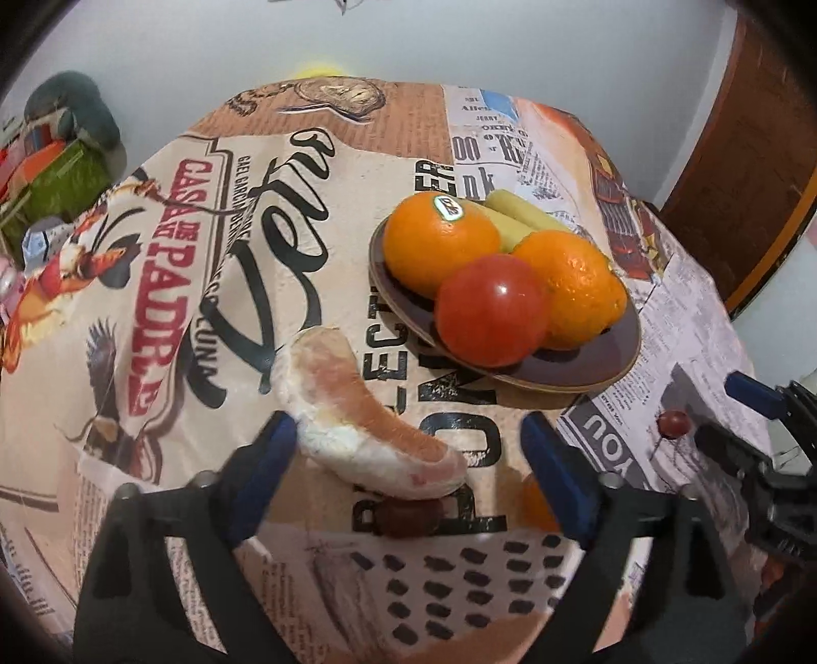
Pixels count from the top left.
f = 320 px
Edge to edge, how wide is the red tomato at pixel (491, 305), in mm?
46 millimeters
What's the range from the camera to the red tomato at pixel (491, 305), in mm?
114 millimeters
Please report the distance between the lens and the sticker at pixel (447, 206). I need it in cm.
14 centimeters
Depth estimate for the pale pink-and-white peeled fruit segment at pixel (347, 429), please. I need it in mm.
114 millimeters
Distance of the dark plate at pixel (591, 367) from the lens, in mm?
154 millimeters
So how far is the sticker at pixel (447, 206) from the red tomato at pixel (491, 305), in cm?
6 centimeters
